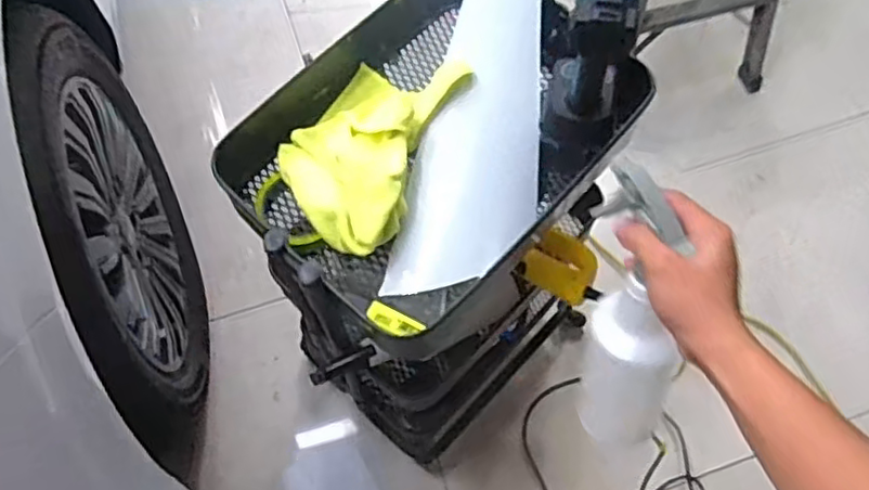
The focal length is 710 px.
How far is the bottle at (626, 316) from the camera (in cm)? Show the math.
Edge pixels: (640, 165), (619, 444)
Actual size ≈ 24.4 cm
Size in the image = sqrt((640 - 619)^2 + (444 - 165)^2) = 280 px
Distance = focal length * actual size / size in the image = 710 * 24.4 / 280 = 61.9 cm
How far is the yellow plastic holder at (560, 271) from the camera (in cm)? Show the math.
Edge pixels: (529, 249), (592, 285)
Actual size ≈ 8.8 cm
Size in the image = sqrt((592 - 529)^2 + (285 - 249)^2) = 73 px
Distance = focal length * actual size / size in the image = 710 * 8.8 / 73 = 85.6 cm
